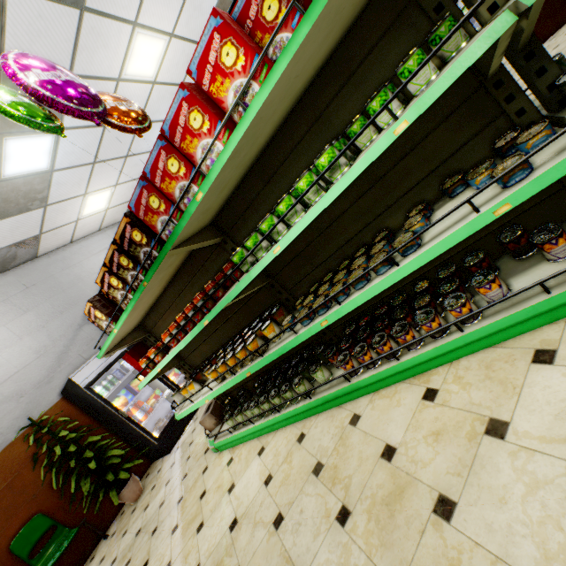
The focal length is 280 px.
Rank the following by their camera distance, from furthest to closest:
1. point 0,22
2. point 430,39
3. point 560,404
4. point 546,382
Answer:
point 0,22
point 430,39
point 546,382
point 560,404

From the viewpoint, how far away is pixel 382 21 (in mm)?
1562

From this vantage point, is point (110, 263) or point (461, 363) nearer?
point (461, 363)

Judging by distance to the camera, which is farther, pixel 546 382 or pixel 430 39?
pixel 430 39

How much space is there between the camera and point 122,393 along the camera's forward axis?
218 inches

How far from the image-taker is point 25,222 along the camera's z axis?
546 centimetres

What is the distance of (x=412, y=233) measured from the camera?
163cm

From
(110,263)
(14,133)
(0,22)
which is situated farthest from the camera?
(14,133)

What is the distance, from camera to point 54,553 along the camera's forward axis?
433cm

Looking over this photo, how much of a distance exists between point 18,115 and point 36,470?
5.73 meters

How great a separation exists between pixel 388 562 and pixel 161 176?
8.05ft

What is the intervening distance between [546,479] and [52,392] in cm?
717

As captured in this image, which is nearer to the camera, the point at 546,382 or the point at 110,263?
the point at 546,382

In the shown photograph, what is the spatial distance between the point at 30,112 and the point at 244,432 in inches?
133

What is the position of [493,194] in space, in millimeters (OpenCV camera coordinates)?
(1050, -442, 1408)

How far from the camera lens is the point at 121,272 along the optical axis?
8.25 ft

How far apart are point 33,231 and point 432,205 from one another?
7309 millimetres

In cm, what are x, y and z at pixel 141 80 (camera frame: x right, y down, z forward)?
(-257, -368, 513)

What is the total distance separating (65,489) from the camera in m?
4.89

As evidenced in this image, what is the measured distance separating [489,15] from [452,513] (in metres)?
2.38

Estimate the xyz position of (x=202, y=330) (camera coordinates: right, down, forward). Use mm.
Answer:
(-971, 574, 3434)

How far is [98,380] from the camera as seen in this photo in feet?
19.2

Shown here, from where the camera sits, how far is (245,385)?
374 cm
